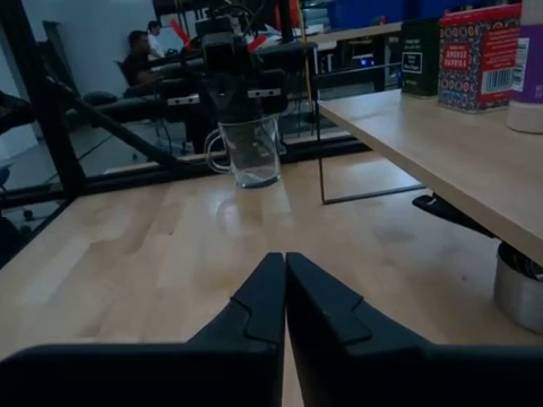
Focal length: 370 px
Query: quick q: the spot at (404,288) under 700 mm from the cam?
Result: yep
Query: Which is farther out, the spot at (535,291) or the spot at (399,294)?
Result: the spot at (399,294)
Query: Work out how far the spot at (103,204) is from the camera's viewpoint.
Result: ~676 mm
